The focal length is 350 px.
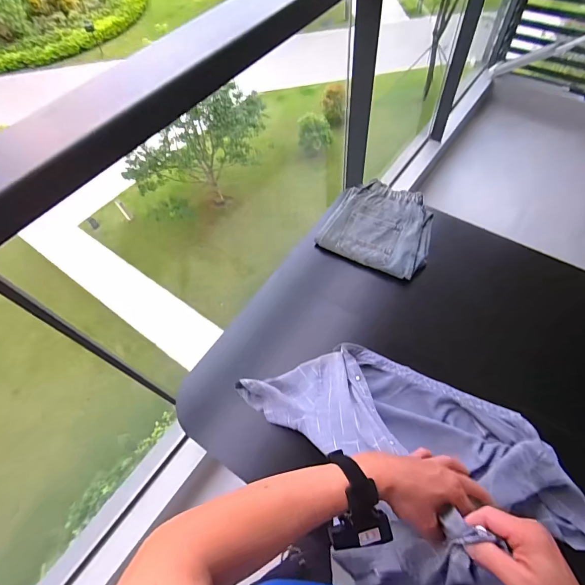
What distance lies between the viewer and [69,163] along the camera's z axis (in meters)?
0.459

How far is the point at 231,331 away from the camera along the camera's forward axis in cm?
101.4

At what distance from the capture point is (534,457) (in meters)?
0.670

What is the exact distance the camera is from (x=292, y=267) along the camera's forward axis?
1056 millimetres

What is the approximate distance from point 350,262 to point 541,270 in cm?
60.7

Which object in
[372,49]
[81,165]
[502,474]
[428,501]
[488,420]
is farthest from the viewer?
[372,49]

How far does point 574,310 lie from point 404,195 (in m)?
0.628

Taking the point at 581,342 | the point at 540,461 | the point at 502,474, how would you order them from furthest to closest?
1. the point at 581,342
2. the point at 540,461
3. the point at 502,474

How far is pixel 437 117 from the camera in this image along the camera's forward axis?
1.922 meters

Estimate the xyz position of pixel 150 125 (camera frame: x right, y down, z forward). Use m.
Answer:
(-0.210, -0.249, 0.528)

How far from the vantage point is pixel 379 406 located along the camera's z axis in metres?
0.808

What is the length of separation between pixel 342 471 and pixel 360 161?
1.090 meters

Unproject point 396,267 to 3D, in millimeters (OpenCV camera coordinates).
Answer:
(283, -67, 939)

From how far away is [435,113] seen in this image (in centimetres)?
195.5

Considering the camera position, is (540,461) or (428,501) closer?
(428,501)

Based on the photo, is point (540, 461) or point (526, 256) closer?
point (540, 461)

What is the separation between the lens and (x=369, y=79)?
1001 millimetres

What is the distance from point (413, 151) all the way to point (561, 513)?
6.147ft

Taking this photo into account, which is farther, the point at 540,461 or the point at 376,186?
the point at 376,186

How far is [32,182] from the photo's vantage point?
0.436 m

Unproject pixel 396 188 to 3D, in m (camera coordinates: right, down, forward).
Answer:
(0.594, -0.592, 1.967)

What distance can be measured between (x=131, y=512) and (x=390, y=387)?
105.1cm

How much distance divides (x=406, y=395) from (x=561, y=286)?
0.665 metres
